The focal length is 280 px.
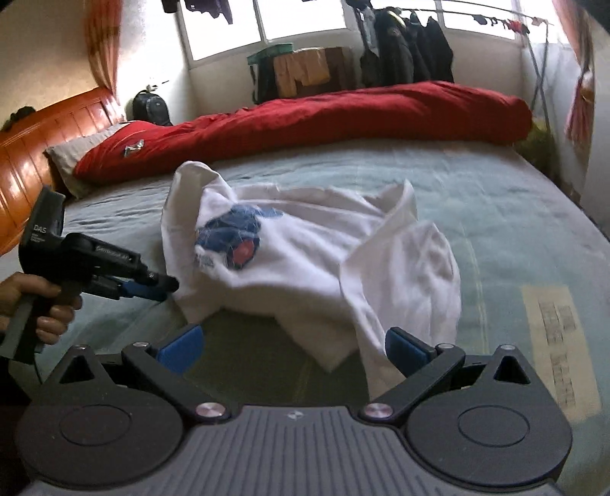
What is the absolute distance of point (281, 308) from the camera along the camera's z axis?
246mm

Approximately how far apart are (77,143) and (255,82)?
1.30m

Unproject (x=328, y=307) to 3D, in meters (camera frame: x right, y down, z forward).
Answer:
(0.026, 0.037, 0.231)

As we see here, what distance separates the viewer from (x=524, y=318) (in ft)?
0.68

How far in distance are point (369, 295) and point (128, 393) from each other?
0.21m

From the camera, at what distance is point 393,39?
1.09 metres

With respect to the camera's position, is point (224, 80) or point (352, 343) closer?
point (352, 343)

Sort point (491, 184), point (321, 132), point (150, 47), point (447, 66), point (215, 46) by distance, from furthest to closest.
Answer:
1. point (215, 46)
2. point (150, 47)
3. point (447, 66)
4. point (321, 132)
5. point (491, 184)

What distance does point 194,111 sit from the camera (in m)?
2.36

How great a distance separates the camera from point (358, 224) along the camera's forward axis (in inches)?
13.06

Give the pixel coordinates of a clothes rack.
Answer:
[412,49]

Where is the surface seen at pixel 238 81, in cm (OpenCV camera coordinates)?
(-52.9, -163.9, 217.8)

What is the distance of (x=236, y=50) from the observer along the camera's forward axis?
2.00m

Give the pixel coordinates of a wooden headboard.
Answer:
(34, 152)

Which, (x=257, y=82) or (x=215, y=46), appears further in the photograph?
(x=215, y=46)

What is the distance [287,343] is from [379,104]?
692 millimetres

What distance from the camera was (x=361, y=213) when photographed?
349mm

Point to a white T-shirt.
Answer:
[305, 260]

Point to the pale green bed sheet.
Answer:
[515,213]

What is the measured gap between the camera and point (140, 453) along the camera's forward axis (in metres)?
0.04

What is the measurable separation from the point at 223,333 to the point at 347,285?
13.1 centimetres

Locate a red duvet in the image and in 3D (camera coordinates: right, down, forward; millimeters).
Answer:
(324,118), at (77, -387, 701)
